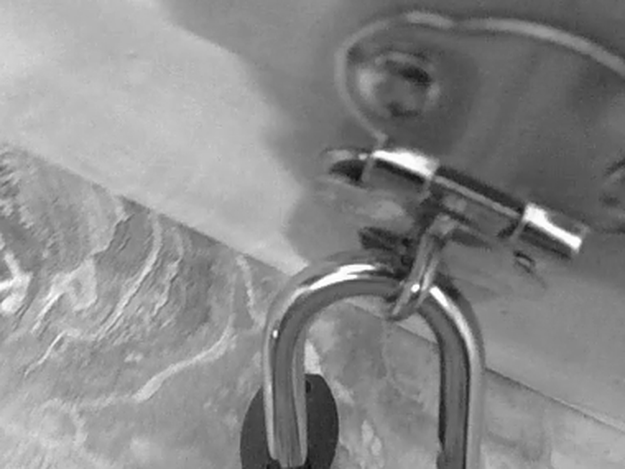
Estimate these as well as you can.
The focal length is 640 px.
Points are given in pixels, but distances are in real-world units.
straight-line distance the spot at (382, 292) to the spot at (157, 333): 2 in
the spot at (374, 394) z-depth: 4 in
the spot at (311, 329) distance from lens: 4 in
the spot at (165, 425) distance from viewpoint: 4 in
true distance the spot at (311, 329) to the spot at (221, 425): 1 in
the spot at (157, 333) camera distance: 4 in
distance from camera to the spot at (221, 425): 4 in
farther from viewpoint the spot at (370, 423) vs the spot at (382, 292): the spot at (370, 423)
